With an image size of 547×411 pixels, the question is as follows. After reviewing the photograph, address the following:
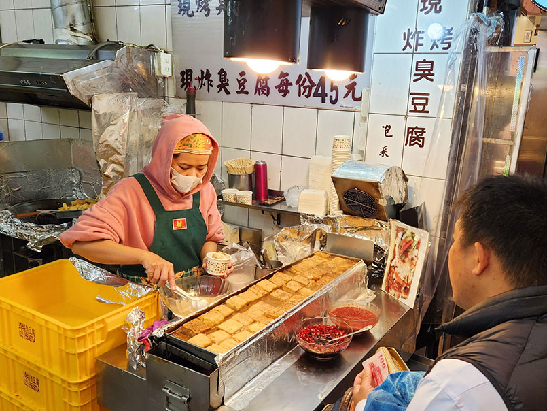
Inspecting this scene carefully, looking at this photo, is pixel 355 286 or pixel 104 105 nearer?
pixel 355 286

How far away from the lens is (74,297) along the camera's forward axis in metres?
2.08

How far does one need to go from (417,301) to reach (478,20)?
148cm

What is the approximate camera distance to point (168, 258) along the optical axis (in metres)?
2.19

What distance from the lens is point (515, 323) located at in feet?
3.04

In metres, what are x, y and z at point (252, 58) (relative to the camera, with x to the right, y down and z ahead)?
(-0.06, -0.39, 1.19)

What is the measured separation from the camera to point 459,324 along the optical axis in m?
1.03

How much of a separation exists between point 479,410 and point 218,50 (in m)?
3.07

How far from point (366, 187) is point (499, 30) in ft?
3.67

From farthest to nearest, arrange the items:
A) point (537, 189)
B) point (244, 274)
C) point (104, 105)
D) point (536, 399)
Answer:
point (104, 105) → point (244, 274) → point (537, 189) → point (536, 399)

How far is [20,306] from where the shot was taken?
5.40ft

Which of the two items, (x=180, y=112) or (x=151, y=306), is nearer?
(x=151, y=306)

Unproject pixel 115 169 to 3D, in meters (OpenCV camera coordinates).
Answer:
(-1.11, -0.25, 3.16)

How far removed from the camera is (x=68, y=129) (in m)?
4.29

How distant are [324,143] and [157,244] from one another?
1.44 m

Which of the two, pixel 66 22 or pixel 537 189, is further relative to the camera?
pixel 66 22

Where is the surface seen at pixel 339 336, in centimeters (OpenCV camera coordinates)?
(26, 51, 174)

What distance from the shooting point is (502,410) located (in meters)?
0.81

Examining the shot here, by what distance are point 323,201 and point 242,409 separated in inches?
58.9

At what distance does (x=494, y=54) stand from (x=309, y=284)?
62.5 inches

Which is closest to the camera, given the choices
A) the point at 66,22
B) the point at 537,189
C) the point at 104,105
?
the point at 537,189

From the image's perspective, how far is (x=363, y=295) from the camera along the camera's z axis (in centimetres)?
229

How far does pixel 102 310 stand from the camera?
6.51 feet
